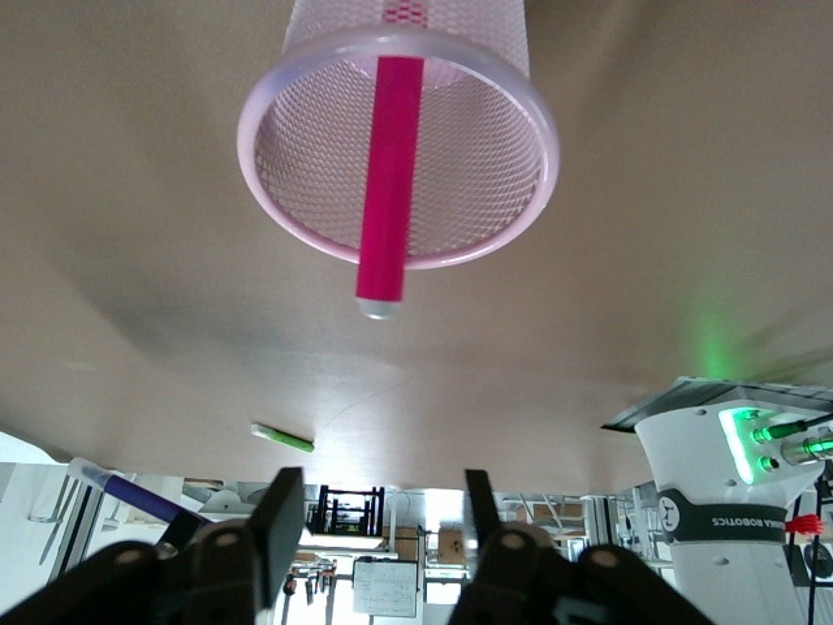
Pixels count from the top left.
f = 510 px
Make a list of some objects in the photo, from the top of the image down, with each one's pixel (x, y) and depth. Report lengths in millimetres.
- pink mesh pen holder: [387, 137]; 149 mm
- pink marker: [383, 250]; 152 mm
- green marker: [262, 431]; 738 mm

